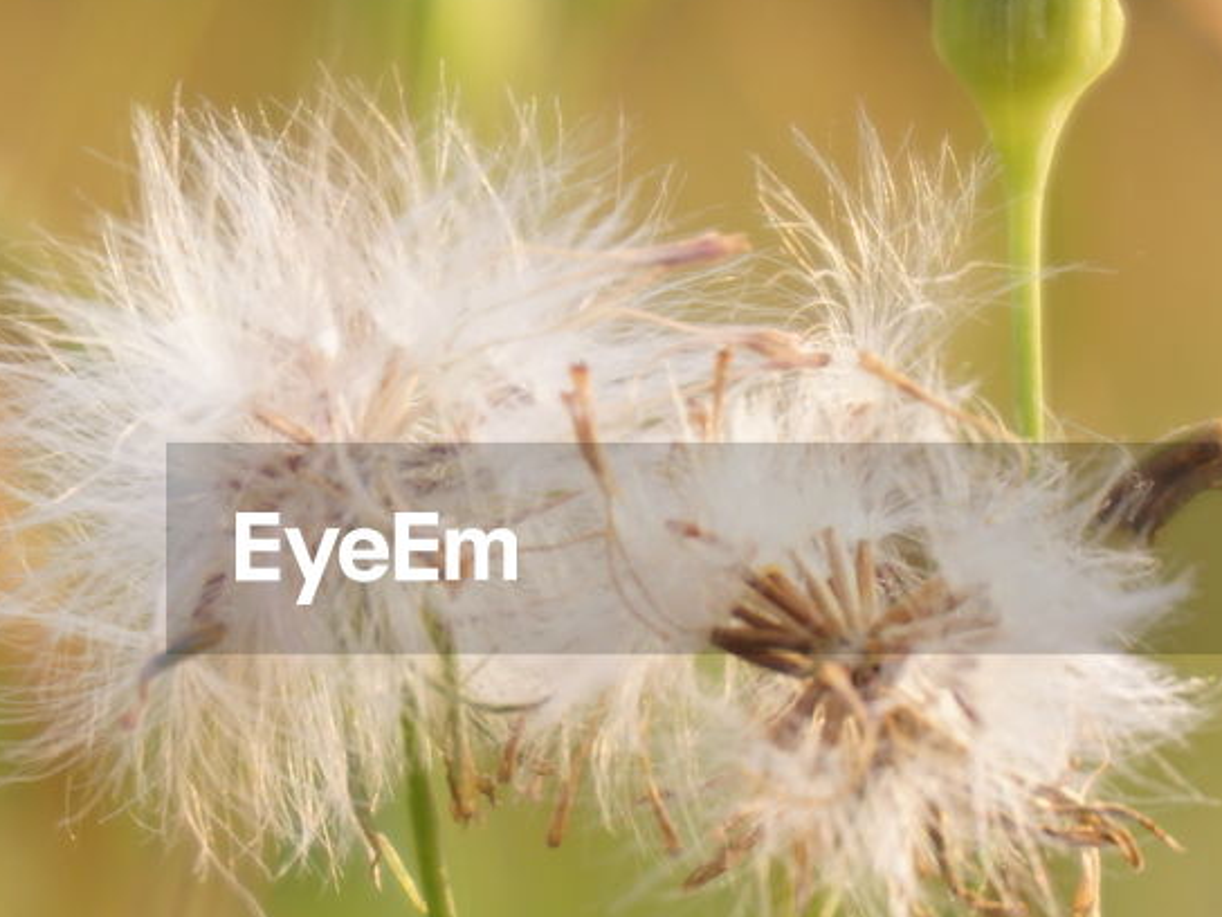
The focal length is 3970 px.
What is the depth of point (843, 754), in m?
0.095
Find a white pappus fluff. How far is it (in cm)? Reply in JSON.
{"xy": [677, 479], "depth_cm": 9.7}
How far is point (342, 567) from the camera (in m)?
0.098
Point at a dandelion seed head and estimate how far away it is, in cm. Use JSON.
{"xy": [297, 419], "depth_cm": 10.2}
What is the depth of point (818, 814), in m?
0.094
